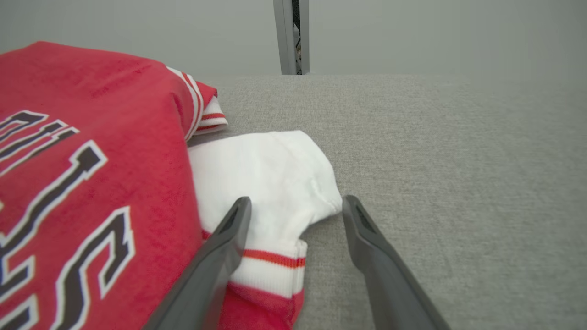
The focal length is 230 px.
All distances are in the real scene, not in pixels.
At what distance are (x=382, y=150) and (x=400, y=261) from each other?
0.094 m

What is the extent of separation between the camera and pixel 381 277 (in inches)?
2.71

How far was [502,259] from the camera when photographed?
0.320 feet

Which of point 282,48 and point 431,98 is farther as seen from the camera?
point 282,48

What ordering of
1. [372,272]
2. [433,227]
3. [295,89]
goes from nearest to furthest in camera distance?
[372,272] < [433,227] < [295,89]

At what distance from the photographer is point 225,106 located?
0.207 meters

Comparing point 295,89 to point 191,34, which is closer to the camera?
point 295,89

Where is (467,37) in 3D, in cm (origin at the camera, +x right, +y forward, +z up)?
(34.9, 43.9, 29.1)

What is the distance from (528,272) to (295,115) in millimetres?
167

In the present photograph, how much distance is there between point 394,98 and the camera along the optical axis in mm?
203

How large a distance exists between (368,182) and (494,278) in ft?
0.229

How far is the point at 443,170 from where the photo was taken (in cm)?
13.5

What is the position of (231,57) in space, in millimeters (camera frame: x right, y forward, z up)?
(-138, 504, 279)

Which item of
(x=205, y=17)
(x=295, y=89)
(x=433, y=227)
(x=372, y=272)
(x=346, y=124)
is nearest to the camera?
(x=372, y=272)

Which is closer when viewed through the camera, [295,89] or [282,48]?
[295,89]

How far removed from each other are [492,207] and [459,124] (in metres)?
0.081

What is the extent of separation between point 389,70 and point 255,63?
302 millimetres

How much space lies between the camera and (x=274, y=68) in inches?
20.37

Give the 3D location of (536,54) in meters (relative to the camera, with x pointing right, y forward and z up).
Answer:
(0.504, 0.439, 0.266)

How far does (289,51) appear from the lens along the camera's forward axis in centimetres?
49.6

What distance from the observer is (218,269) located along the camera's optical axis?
0.072m

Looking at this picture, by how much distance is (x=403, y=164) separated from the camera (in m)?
0.139

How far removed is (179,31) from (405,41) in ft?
1.553
